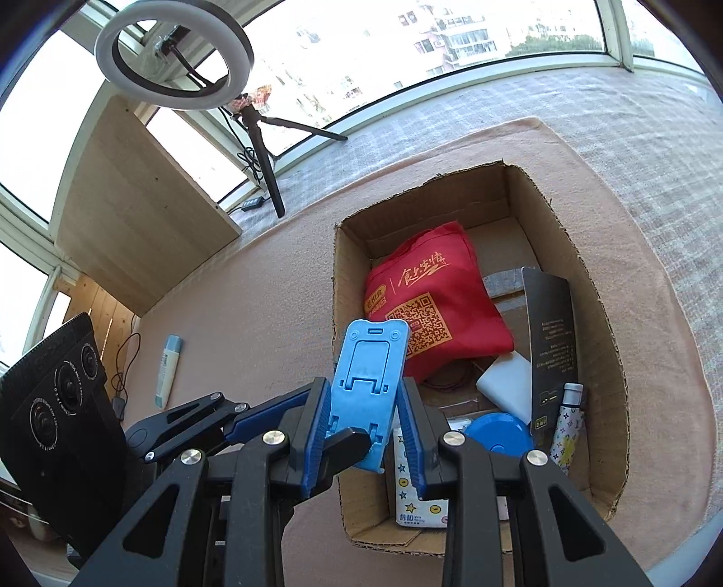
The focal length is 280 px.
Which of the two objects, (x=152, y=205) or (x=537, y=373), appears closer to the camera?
(x=537, y=373)

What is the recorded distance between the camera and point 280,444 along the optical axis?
7.5 centimetres

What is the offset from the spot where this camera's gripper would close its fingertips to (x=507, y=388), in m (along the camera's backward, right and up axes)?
(-0.026, 0.090, -0.011)

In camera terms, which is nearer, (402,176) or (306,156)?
(402,176)

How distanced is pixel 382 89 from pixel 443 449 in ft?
1.882

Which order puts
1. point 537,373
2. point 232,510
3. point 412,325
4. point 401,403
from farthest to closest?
1. point 412,325
2. point 537,373
3. point 401,403
4. point 232,510

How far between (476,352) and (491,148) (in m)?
0.268

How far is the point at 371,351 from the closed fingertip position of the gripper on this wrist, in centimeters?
2.1

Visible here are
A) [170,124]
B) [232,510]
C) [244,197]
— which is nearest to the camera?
[232,510]

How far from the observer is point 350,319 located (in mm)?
217

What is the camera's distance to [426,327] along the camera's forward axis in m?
0.177

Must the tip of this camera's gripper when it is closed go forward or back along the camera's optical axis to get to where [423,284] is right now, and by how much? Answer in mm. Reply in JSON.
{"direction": "forward", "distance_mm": 56}

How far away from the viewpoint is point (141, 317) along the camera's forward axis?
69.1 cm

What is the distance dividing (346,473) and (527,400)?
0.121 m

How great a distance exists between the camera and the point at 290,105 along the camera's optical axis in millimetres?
423

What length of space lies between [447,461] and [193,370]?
1.471ft

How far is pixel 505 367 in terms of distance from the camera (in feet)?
0.532

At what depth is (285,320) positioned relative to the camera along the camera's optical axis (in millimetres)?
324

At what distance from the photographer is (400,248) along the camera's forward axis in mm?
238

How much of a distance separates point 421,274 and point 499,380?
9.0cm

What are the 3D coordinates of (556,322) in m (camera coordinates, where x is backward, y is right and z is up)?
(-0.142, 0.118, -0.005)

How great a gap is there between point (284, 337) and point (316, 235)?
0.143 m

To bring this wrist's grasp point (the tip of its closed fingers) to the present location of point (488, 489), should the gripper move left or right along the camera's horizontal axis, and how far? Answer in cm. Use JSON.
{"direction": "right", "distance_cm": 3.0}

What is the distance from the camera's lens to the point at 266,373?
1.007ft

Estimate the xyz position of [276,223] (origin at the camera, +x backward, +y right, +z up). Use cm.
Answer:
(-43.0, -14.3, 14.9)

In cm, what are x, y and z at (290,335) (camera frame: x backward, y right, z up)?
(-31.1, -8.2, -2.5)

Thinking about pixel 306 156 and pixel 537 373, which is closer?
pixel 537 373
